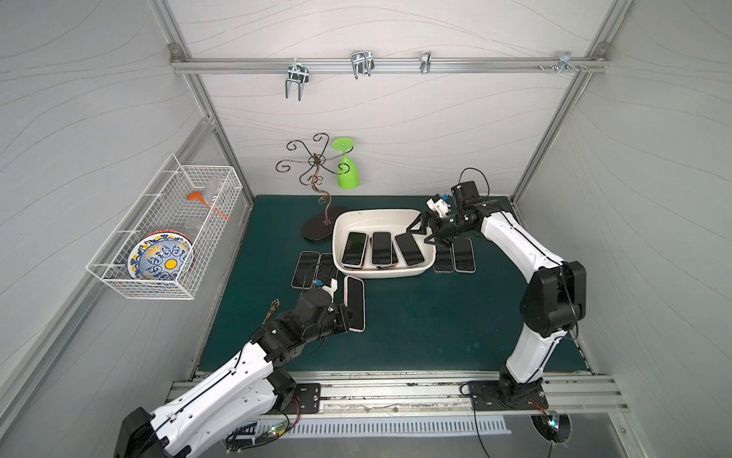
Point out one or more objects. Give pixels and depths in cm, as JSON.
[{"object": "phone in white case", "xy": [440, 265], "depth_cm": 101.2}, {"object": "diagonal phone white case", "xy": [464, 259], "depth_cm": 102.3}, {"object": "round black puck device", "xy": [553, 425], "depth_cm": 72.8}, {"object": "metal clip hook", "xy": [365, 61], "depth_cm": 77.8}, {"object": "aluminium cross rail", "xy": [180, 65], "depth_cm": 78.8}, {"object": "colourful patterned plate", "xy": [161, 255], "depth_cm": 63.4}]
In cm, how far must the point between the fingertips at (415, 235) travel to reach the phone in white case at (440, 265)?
21.0
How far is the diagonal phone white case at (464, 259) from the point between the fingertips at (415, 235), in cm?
26.7
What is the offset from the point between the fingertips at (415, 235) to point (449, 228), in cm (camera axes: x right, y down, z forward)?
7.7, -2.5, -10.4
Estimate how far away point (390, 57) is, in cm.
83.1
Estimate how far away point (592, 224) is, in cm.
83.6
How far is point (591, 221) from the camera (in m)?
0.841
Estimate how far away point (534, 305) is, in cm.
50.8
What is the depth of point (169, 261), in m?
0.636
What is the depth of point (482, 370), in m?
0.803
